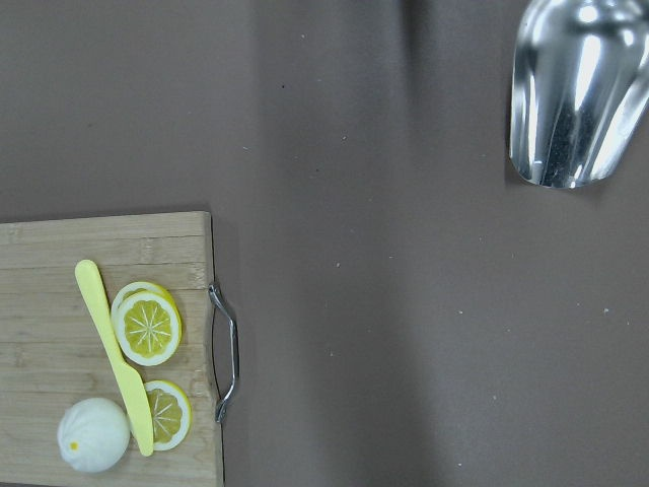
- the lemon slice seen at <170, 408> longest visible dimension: 5.5 centimeters
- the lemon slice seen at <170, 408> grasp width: 3.4 centimeters
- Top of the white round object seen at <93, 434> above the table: 5.3 centimeters
